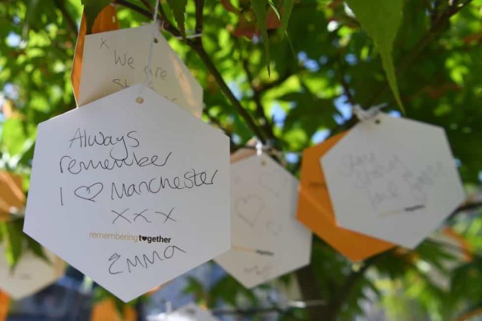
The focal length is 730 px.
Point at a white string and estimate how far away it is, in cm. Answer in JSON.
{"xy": [367, 112], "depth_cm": 48.1}
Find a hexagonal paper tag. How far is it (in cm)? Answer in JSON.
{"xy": [129, 190], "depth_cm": 36.0}
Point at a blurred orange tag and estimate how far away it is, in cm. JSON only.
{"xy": [323, 208], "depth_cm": 48.4}
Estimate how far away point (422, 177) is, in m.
0.485
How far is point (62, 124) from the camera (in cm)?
36.6
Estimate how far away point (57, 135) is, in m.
0.365
